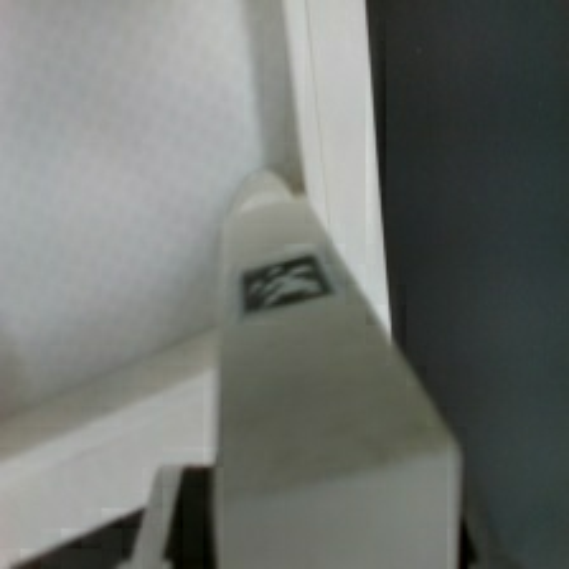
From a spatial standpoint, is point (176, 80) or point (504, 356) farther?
point (504, 356)

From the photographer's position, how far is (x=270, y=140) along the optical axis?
17.6 centimetres

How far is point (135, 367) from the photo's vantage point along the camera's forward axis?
185 mm

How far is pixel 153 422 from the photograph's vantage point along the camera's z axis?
6.57 inches

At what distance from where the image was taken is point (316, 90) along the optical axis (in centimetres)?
14.8

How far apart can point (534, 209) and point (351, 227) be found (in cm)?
10.0

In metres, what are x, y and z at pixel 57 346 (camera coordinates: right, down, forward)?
(-0.105, 0.017, 0.184)

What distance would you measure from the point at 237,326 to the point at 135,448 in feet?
0.321

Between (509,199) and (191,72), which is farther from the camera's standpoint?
(509,199)

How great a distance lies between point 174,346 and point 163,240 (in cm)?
2.9

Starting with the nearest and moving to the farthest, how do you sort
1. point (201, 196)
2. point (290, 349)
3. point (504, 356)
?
point (290, 349) → point (201, 196) → point (504, 356)

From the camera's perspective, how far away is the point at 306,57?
0.146 metres

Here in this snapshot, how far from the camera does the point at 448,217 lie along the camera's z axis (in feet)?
0.626

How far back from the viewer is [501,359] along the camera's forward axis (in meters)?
0.208

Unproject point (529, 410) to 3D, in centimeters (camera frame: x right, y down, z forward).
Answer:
(12.9, 3.9, 21.5)

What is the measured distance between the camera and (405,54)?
17.5cm

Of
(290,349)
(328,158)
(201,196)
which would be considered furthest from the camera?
(201,196)

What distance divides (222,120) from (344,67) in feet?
0.182

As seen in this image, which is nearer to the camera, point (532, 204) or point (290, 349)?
point (290, 349)

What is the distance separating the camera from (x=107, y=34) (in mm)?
163

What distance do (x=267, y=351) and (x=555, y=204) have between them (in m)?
0.174

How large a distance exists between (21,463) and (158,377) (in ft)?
0.189

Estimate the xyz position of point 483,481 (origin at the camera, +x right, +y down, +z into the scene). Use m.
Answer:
(0.107, 0.062, 0.221)
